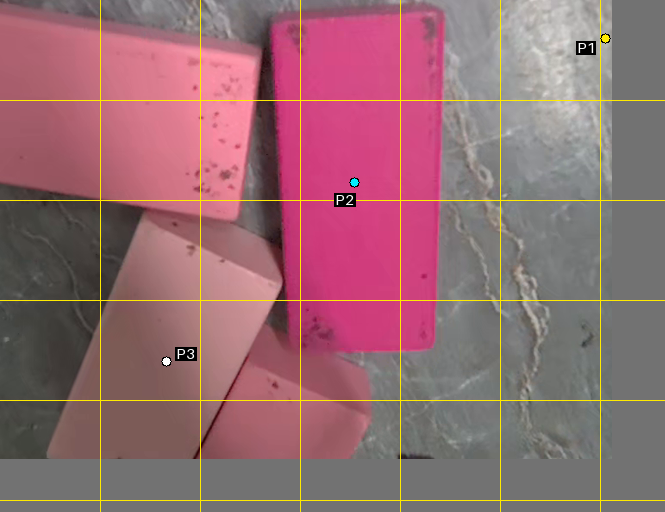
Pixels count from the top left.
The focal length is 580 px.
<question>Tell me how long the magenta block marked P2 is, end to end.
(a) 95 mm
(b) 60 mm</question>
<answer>(b)</answer>
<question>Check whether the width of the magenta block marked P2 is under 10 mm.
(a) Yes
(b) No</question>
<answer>(b)</answer>
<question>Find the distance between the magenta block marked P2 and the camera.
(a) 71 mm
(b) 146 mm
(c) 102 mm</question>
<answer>(c)</answer>
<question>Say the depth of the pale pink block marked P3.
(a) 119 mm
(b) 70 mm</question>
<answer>(a)</answer>
